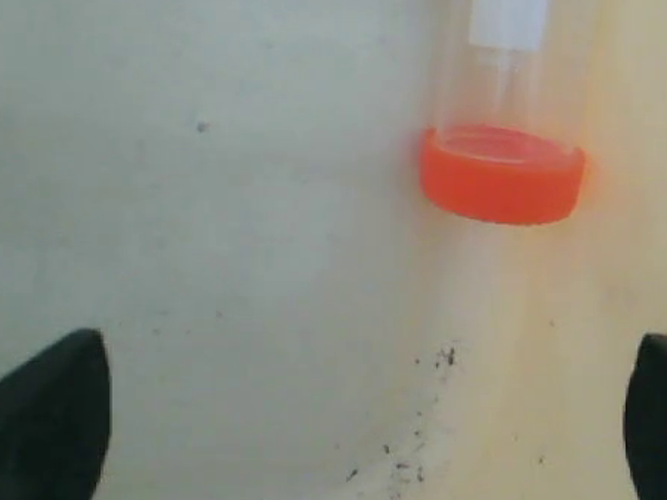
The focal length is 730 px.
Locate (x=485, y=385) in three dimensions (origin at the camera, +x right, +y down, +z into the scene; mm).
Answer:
(39, 35, 190)

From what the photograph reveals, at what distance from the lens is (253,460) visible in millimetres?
184

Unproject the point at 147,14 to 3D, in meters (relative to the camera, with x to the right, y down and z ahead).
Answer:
(-0.035, -0.045, 0.138)

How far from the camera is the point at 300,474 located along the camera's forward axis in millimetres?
190

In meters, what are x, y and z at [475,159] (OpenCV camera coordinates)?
(0.030, -0.019, 0.151)

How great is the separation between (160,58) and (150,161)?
21mm

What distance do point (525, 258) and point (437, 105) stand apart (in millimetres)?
44

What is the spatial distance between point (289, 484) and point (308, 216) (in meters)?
0.071

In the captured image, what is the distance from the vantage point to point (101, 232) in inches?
6.03

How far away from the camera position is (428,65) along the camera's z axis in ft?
0.507

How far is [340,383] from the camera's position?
182 mm

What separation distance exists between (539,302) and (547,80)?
5.3cm

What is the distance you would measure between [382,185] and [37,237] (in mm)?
72

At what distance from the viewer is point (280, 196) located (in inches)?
6.24

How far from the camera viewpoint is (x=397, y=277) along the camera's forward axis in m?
0.174

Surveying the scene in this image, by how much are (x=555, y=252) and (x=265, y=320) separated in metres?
0.069

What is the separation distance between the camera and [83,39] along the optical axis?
0.137 meters

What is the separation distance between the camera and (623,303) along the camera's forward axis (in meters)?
0.147
